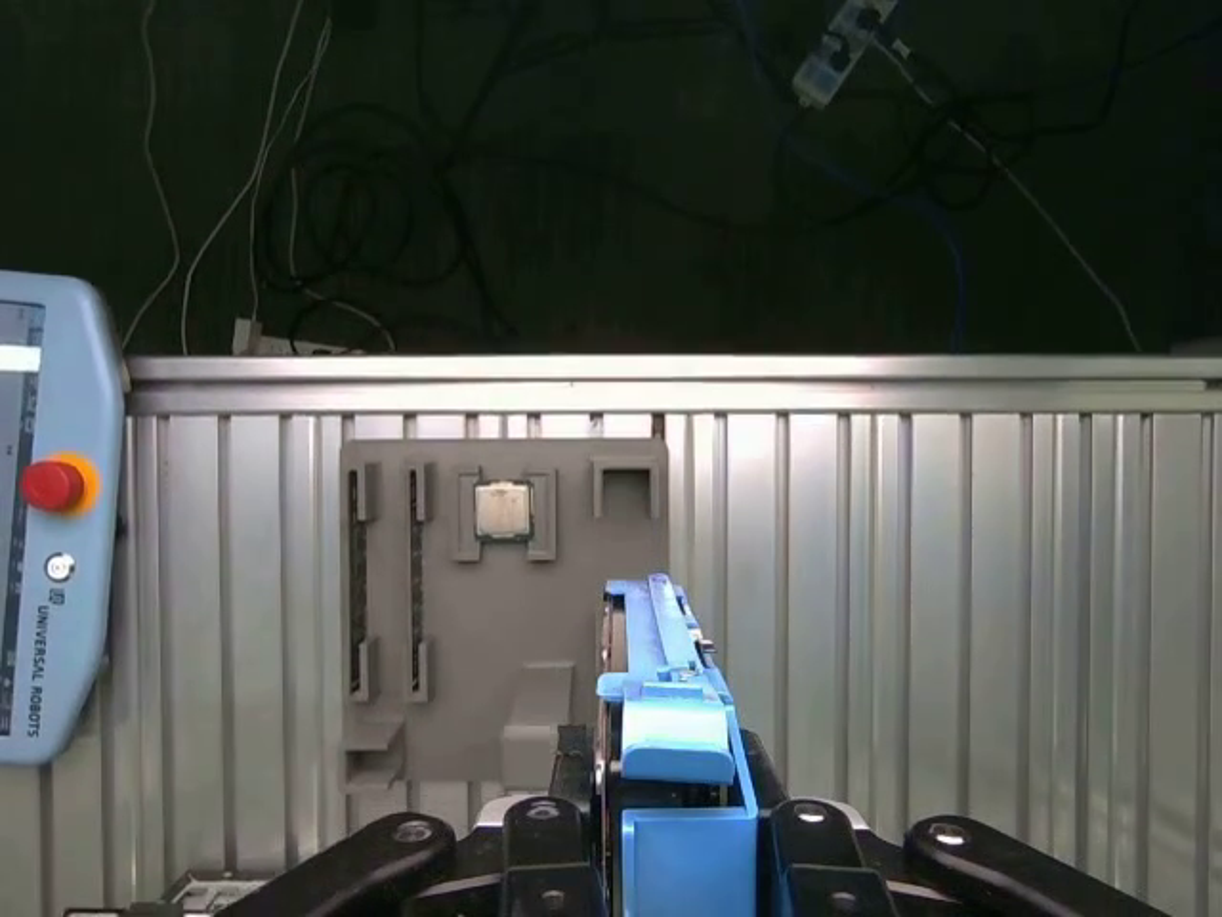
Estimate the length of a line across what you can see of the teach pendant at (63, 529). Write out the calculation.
True size ≈ 28.4 cm
Opposite edges: (63, 277), (63, 747)
Apparent size = 747 - 277 = 470 px
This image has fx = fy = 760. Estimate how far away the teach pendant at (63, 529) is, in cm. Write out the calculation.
Distance = focal length * true size / apparent size = 760 * 28.4 / 470 = 45.9 cm
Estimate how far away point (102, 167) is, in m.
1.32
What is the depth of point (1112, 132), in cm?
133.2
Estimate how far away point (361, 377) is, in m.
0.48
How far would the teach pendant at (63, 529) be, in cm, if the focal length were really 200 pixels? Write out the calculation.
Distance = focal length * true size / apparent size = 200 * 28.4 / 470 = 12.1 cm
